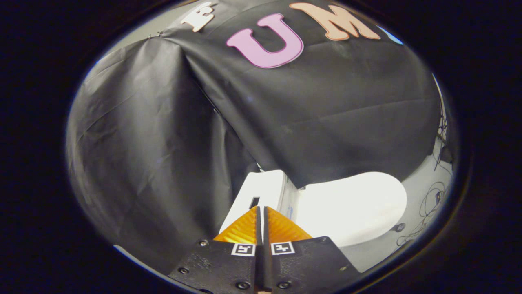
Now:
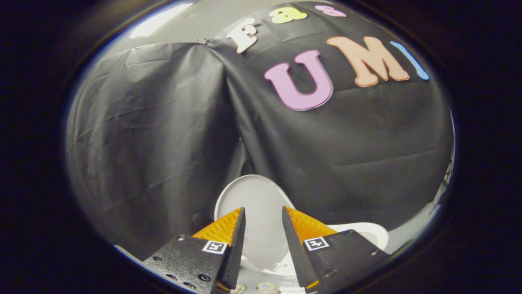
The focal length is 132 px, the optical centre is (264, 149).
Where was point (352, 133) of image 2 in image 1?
[331, 83]
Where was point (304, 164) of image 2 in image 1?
[289, 121]
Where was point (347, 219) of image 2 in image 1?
[349, 172]
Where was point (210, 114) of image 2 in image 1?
[175, 93]
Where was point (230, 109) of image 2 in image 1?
[195, 83]
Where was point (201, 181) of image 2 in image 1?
[187, 167]
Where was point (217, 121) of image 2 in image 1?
[185, 98]
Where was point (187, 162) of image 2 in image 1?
[166, 151]
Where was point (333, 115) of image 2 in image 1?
[308, 67]
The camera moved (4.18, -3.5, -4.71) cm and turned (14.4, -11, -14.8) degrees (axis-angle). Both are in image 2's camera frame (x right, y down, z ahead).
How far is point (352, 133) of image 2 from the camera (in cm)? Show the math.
Match in image 1: (331, 83)
Lens distortion: too large to triangulate
Estimated depth ≈ 42.4 cm
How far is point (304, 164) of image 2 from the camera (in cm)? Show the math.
Match in image 1: (289, 121)
Lens distortion: too large to triangulate
Estimated depth ≈ 55.3 cm
